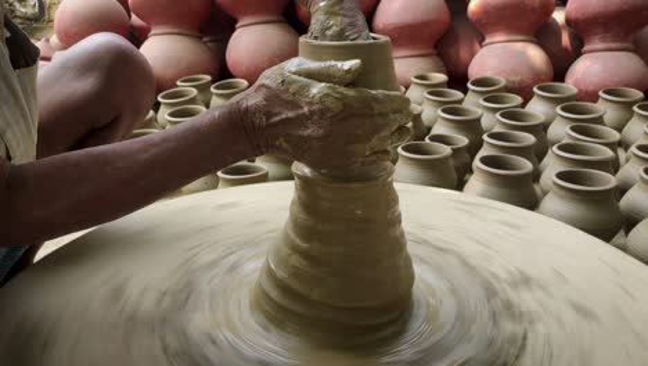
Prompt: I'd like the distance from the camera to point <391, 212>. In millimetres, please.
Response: 852 millimetres

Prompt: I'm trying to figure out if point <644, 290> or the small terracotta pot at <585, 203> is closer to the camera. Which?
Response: Point <644, 290>

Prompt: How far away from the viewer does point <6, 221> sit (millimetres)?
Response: 839 millimetres

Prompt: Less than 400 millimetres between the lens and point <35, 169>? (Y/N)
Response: N

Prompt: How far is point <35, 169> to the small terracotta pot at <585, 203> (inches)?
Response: 26.3 inches

